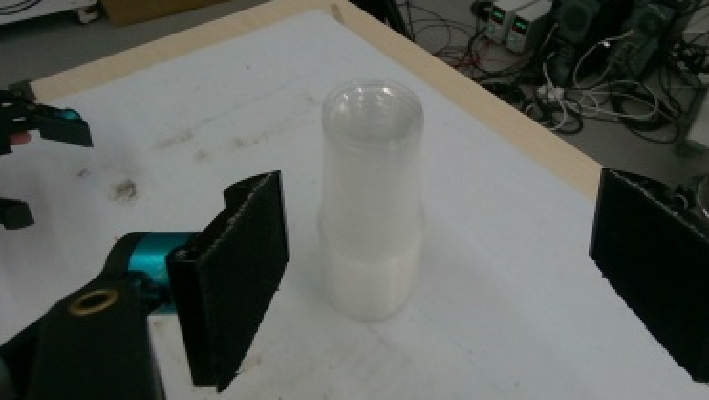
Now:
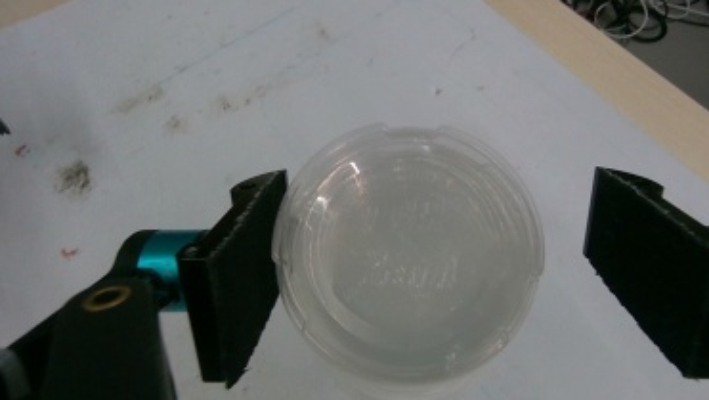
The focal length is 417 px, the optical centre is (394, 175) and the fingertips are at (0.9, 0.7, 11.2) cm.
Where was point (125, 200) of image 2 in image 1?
[163, 204]
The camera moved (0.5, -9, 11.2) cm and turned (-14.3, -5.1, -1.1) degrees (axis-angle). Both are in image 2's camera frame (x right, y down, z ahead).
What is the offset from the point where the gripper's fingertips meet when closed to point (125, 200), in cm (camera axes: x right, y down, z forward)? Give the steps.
Same point in image 1: (163, 204)
Lens distortion: small
Without the rotation = (163, 204) rotated by (14.3, 5.1, 1.1) degrees = (207, 96)
Parallax in y = 96 - 200 = -104 px
Pixels from centre = 96 - 175 = -79 px
Depth = (focal length × move down - pixels from centre × move ahead) / parallax = (417 × (-9) - (-79) × 11.2) / (-104) = (-3753 - (-884.8)) / (-104) = -2868.2 / (-104) = 27.6 cm
Right of the camera ≈ -18.1 cm
Down from the camera ≈ 1.6 cm
Offset = (right, down, depth) - fingertips = (-18.1, 1.6, 27.6) - (0.9, 0.7, 11.2) = (-19.0, 0.9, 16.4) cm
Would closing now pinch that exact spot? no
